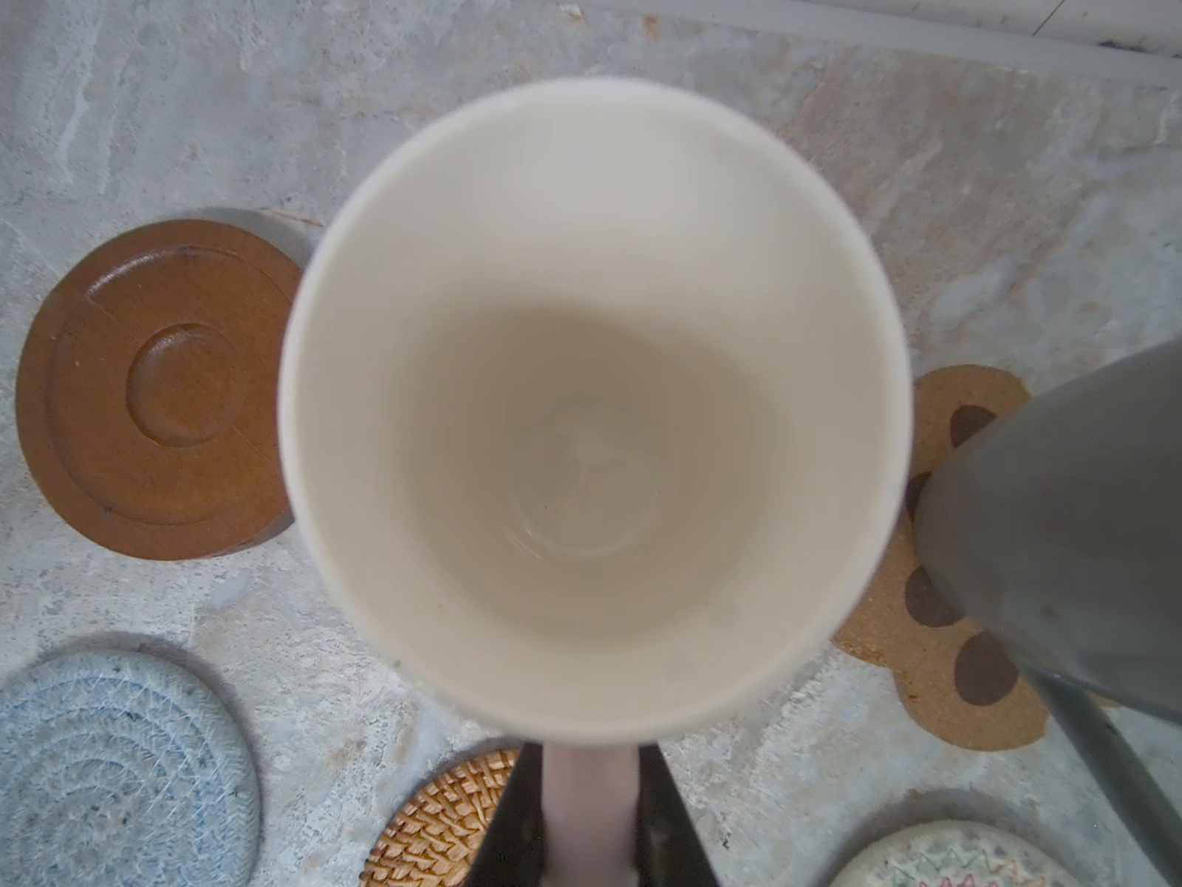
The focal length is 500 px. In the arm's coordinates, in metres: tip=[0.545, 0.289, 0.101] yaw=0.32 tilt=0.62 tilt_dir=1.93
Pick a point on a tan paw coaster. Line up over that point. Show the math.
Tan paw coaster: pixel (969, 700)
Spot straight below the gripper: (570, 764)
Gap right in the image ~ 0.128 m
Gap up in the image ~ -0.008 m, ignoring height (the point only appears above the landing spot because of the viewpoint)
Image right, in the arm's axes = (cos(yaw), sin(yaw)) = (cos(0.32), sin(0.32)) = (0.949, 0.315)
Image up, in the arm's axes = (-sin(yaw), cos(yaw)) = (-0.315, 0.949)
Move = gap right * image right + gap up * image up = 0.128 * (0.949, 0.315) + (-0.008) * (-0.315, 0.949) = (0.124, 0.033) m
Target = tip + move = (0.545, 0.289) + (0.124, 0.033) = (0.669, 0.322) m
Distance to move = sqrt(0.124**2 + 0.033**2) = 0.128 m
Lined up to begin with (within 0.02 m)? 0.128 >= 0.02, so no
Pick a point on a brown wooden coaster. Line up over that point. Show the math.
Brown wooden coaster: pixel (147, 374)
Spot straight below the gripper: (570, 764)
Gap right in the image ~ -0.149 m
Gap up in the image ~ 0.096 m
Image right, in the arm's axes = (cos(yaw), sin(yaw)) = (cos(0.32), sin(0.32)) = (0.949, 0.315)
Image up, in the arm's axes = (-sin(yaw), cos(yaw)) = (-0.315, 0.949)
Move = gap right * image right + gap up * image up = -0.149 * (0.949, 0.315) + 0.096 * (-0.315, 0.949) = (-0.172, 0.044) m
Target = tip + move = (0.545, 0.289) + (-0.172, 0.044) = (0.373, 0.333) m
Distance to move = sqrt((-0.172)**2 + 0.044**2) = 0.178 m
Lined up to begin with (within 0.02 m)? 0.178 >= 0.02, so no
